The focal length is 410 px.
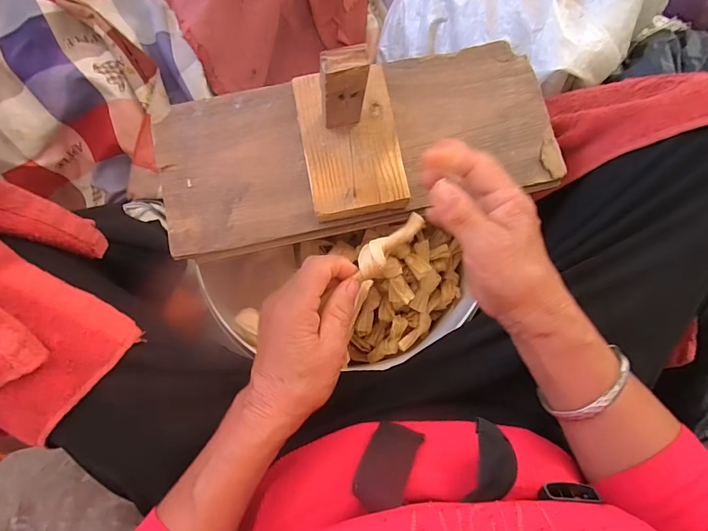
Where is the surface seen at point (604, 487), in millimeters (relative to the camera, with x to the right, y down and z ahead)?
(169, 151, 281)

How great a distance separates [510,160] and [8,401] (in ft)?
1.53

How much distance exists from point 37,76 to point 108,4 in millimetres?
156

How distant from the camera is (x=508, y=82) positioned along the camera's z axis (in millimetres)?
430

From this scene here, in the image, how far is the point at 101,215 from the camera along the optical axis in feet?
1.75

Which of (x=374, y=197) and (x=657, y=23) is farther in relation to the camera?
(x=657, y=23)

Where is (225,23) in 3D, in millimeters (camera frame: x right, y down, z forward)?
(-185, -346, 600)

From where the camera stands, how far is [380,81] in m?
0.41

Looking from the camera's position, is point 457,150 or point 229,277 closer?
point 457,150

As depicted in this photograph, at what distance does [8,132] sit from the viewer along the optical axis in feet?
1.86

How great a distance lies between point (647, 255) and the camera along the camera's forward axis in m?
0.34

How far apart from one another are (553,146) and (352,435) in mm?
333

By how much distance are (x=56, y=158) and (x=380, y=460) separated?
65.5 cm

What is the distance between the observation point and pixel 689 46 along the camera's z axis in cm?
50.5

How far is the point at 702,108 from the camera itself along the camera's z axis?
1.138ft

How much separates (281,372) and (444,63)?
353 millimetres

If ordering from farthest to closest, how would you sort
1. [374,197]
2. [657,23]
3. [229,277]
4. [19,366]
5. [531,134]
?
[657,23]
[229,277]
[531,134]
[374,197]
[19,366]

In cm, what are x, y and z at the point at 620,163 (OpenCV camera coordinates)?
(24.0, -9.2, 38.6)

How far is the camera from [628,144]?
388 mm

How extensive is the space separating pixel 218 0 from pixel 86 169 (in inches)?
12.96

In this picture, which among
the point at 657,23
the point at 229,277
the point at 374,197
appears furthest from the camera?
the point at 657,23

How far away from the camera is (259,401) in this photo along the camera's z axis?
0.907ft

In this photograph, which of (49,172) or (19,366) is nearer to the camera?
(19,366)
